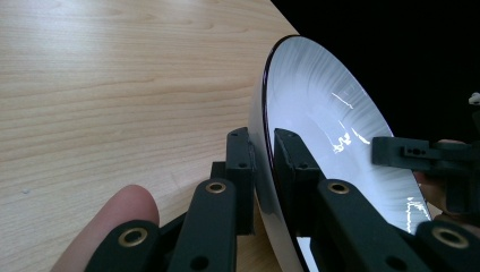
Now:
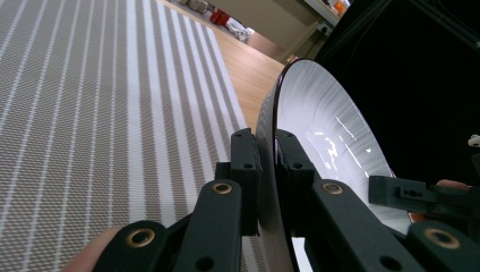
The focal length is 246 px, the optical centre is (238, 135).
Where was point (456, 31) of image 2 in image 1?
out of view
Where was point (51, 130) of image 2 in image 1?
out of view
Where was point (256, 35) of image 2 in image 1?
out of view
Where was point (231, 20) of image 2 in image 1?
out of view
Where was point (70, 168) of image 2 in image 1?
out of view
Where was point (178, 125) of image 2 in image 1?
out of view
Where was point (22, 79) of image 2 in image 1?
out of view
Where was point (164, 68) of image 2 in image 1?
out of view
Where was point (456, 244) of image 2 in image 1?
on the gripper
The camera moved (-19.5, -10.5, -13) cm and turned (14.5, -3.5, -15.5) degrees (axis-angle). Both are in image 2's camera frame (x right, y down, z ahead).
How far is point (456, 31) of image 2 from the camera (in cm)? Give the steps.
Same point in image 1: out of view, so can't triangulate
Estimated depth ≈ 112.0 cm
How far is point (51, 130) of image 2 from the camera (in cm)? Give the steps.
Same point in image 1: out of view, so can't triangulate
Estimated depth ≈ 16.7 cm
